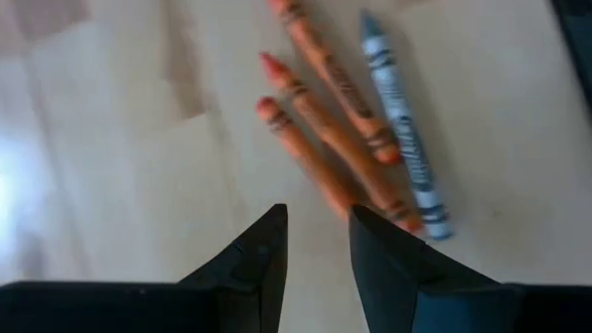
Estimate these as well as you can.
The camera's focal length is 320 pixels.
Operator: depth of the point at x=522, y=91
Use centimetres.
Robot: Around 12cm.
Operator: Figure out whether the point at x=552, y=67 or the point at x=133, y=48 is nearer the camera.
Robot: The point at x=552, y=67.
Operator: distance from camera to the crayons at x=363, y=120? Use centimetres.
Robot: Around 12cm.
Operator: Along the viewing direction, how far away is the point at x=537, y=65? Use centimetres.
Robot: Around 12cm.
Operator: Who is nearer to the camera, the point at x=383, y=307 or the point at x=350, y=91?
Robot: The point at x=383, y=307.
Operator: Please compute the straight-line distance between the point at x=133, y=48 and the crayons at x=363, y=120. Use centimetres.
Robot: Around 11cm.
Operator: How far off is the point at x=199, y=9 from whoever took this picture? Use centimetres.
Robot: Around 14cm.
